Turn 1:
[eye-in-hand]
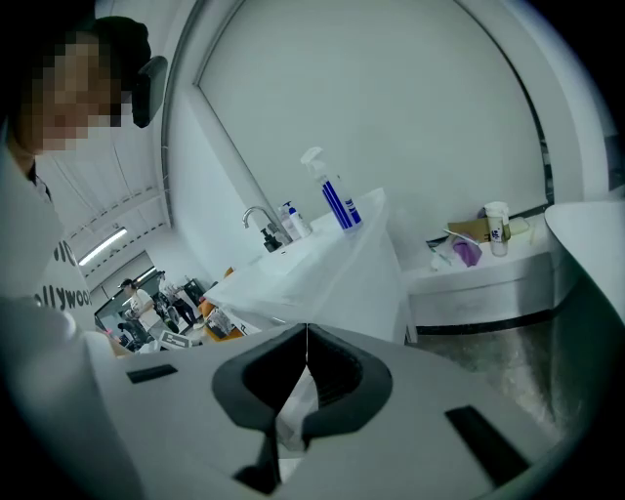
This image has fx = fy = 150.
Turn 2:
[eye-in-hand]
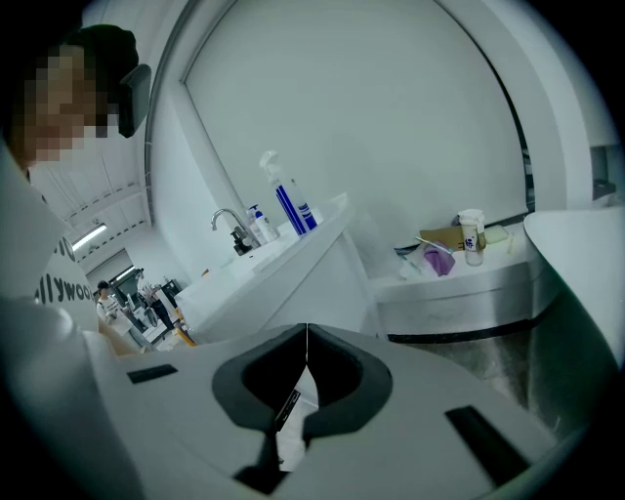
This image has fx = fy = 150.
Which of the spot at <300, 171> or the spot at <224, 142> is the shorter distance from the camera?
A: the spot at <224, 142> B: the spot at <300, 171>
B
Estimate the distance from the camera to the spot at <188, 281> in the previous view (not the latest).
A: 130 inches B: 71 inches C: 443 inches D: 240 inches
A
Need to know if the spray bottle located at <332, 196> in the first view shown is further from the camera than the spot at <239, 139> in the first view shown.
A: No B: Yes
A
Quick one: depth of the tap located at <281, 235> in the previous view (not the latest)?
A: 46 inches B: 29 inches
B
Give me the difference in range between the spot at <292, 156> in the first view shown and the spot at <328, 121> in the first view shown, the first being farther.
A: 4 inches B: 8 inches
B
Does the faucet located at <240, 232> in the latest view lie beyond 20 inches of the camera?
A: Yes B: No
A
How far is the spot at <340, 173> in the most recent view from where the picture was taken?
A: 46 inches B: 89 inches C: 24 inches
C
